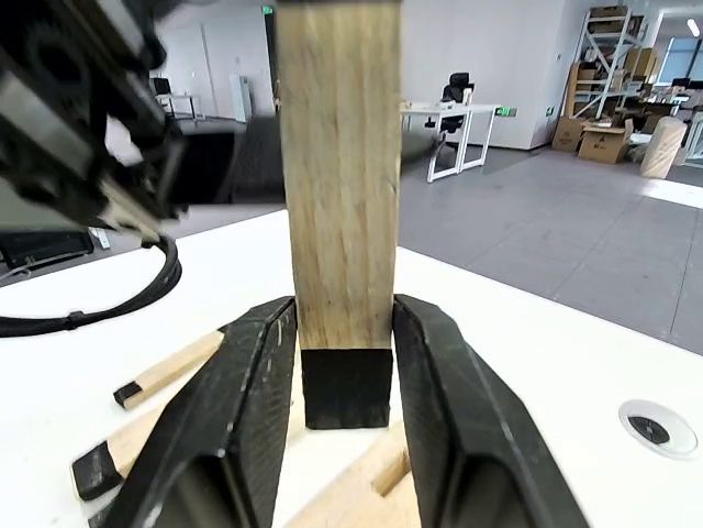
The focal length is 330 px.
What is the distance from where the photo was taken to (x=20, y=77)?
7.9 centimetres

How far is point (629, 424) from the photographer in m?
0.282

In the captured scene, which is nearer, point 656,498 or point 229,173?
point 229,173

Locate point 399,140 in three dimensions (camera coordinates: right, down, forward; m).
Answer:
(0.013, -0.036, 0.084)

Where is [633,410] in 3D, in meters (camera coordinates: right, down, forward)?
(0.251, 0.110, 0.293)

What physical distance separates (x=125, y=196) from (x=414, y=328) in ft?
0.338

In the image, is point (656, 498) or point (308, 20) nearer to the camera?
point (308, 20)

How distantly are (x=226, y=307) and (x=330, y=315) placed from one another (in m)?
0.367

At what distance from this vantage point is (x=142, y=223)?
4.90 inches

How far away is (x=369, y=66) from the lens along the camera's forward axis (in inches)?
3.12

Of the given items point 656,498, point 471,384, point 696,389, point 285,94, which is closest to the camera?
point 471,384

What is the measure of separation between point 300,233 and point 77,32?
7.5cm

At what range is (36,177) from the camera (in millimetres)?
94

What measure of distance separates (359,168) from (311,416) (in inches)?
3.07

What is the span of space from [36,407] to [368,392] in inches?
14.23

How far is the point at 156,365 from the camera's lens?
0.326 metres

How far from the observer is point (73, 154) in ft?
0.309

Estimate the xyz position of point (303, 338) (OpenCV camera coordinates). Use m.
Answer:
(-0.013, 0.016, 0.100)

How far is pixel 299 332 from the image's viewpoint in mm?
100

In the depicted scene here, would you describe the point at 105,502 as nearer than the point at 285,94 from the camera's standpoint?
No

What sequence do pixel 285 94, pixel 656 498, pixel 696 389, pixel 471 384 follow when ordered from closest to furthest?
pixel 471 384 < pixel 285 94 < pixel 656 498 < pixel 696 389

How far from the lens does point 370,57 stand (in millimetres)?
79

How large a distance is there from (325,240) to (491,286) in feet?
1.390
